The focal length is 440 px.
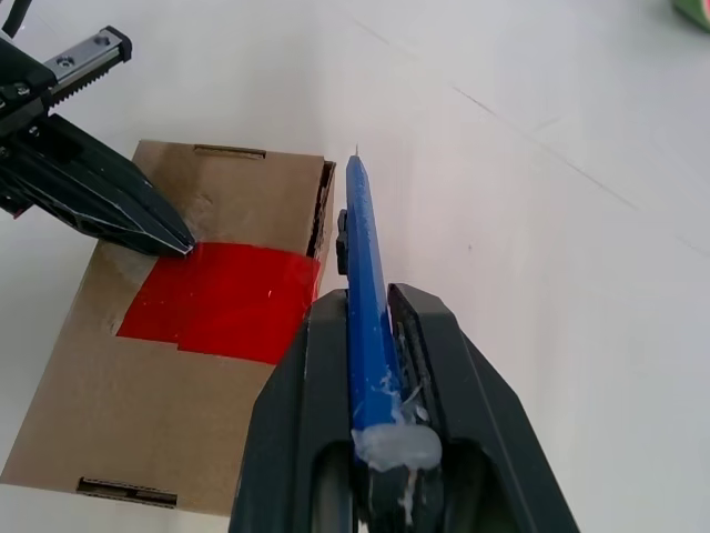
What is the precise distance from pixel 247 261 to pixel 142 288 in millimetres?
42

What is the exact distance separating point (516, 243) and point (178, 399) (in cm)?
19.3

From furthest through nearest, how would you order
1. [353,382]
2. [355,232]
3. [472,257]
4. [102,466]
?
[472,257] → [102,466] → [355,232] → [353,382]

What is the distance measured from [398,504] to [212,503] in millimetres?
108

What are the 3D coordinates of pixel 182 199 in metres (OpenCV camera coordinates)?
(-0.073, -0.029, 0.193)

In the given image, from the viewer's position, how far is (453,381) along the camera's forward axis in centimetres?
6.4

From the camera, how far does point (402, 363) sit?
7.0cm

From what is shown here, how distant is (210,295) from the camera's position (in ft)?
0.56

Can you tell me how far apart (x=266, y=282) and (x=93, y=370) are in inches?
2.76

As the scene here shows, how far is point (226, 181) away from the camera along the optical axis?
0.20 meters

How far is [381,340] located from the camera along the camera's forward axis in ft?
0.23

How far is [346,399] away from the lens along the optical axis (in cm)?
6.3

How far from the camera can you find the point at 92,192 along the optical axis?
0.16 metres

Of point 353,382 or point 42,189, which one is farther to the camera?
point 42,189

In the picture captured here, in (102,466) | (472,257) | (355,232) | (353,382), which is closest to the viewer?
(353,382)

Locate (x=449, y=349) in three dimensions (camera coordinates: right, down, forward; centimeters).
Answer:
(1.6, 1.3, 6.9)

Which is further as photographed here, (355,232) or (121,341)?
(121,341)

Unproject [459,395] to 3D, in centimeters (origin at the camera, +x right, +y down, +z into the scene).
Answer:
(1.6, 1.9, 6.2)

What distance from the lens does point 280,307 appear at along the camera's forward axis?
0.17 metres

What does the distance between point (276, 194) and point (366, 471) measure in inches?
6.00

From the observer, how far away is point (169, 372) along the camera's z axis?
0.16 meters

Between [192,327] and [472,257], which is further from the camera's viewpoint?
[472,257]
